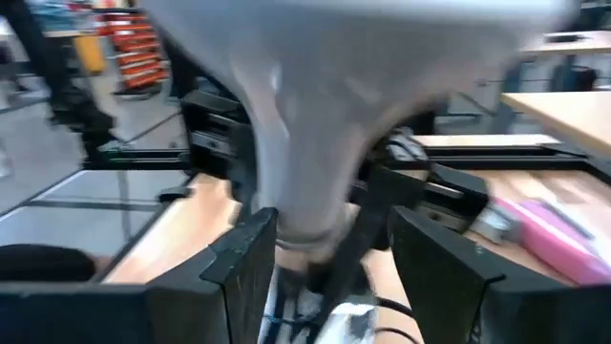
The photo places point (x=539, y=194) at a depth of 48.8 centimetres.
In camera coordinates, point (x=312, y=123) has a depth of 9.9 centimetres.
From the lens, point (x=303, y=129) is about 10.1 centimetres away.
